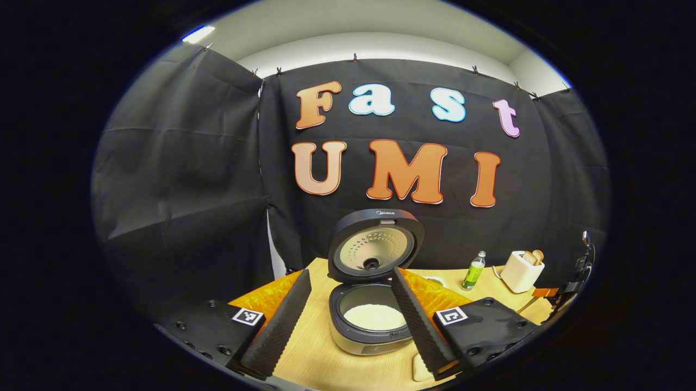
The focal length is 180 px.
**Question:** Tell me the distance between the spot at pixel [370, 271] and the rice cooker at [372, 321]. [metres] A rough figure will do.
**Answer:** about 0.18 m

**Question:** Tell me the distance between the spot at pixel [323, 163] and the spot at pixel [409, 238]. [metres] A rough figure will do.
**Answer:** about 0.66 m

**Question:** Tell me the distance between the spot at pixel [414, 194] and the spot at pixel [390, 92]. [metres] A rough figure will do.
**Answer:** about 0.62 m

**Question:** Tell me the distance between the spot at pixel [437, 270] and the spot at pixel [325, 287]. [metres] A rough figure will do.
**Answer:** about 0.57 m

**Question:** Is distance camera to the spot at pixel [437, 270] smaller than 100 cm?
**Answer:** yes

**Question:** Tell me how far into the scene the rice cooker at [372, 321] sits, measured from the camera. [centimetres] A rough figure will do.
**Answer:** about 37 cm

